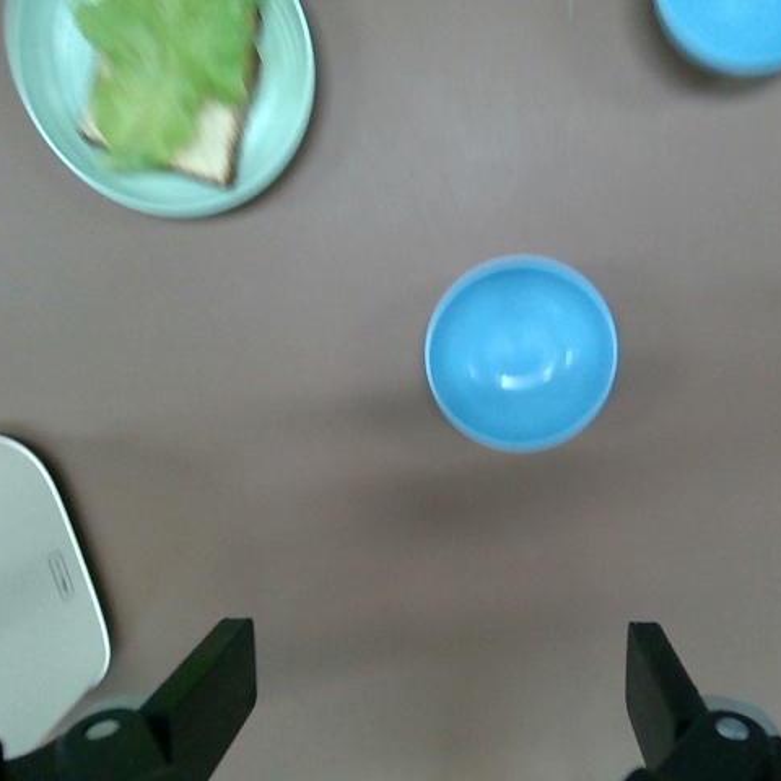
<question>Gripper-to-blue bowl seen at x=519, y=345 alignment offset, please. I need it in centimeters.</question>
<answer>right 3.7; up 7.4</answer>
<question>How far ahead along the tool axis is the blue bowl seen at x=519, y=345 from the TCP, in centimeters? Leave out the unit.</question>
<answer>32.5</answer>
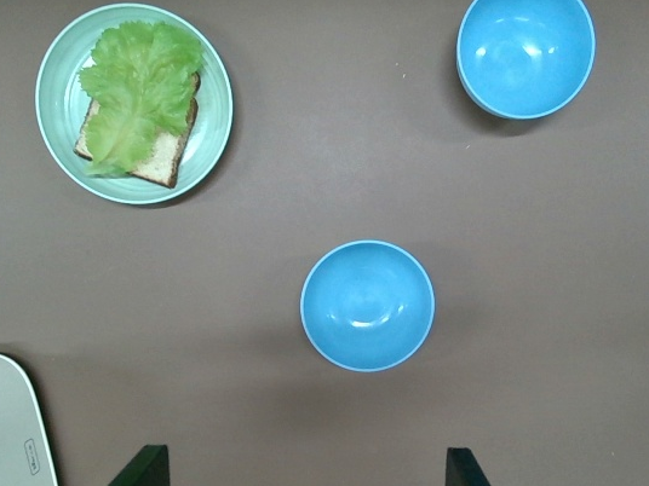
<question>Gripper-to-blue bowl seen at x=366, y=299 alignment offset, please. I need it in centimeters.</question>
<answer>right 3.9; up 1.2</answer>
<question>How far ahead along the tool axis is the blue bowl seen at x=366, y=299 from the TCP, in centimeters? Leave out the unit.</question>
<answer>35.1</answer>
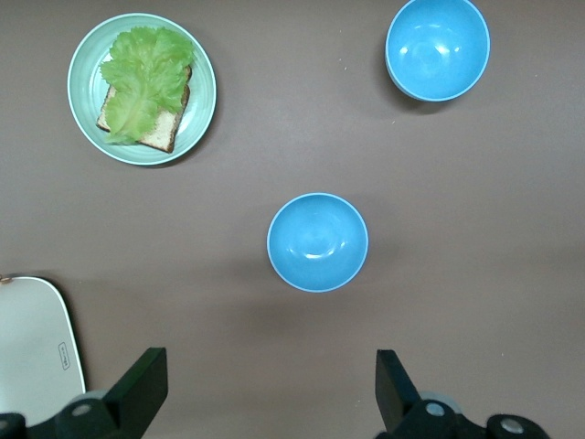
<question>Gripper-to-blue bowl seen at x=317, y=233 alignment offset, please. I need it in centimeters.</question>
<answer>right 4.2; up 1.7</answer>
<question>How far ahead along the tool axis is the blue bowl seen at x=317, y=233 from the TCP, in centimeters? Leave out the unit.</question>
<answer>35.0</answer>
